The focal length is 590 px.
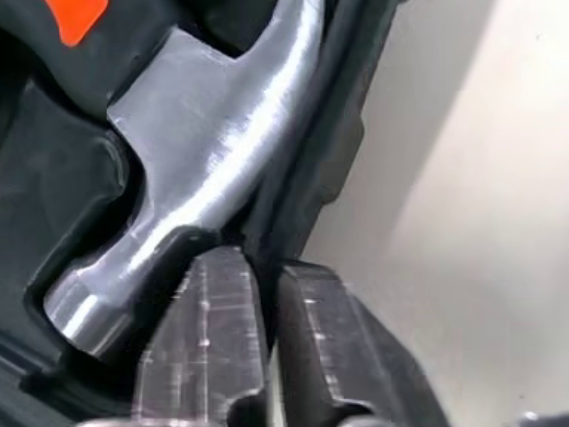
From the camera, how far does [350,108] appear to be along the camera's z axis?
10.4 cm

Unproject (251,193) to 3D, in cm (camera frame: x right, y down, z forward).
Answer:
(-0.6, -0.4, 10.6)

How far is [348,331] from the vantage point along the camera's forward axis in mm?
77

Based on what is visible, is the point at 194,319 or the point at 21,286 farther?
the point at 21,286

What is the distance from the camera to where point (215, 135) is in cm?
11.2

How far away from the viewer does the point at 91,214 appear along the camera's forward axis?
0.12 metres

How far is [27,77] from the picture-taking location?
0.13 metres

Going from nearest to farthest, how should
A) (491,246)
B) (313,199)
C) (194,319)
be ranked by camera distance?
1. (194,319)
2. (313,199)
3. (491,246)

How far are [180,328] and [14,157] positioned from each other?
0.07 meters

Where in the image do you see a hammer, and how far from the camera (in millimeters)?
[212, 153], 112 millimeters

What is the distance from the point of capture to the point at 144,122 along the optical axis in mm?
115

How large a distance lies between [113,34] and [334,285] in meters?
0.07

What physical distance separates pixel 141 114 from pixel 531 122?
8.4 cm

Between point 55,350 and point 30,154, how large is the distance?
0.04 meters

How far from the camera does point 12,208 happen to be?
0.386 feet

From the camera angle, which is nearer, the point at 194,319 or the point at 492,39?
the point at 194,319

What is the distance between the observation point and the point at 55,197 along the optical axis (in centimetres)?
11.8

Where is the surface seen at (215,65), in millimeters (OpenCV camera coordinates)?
(-13, -28, 114)
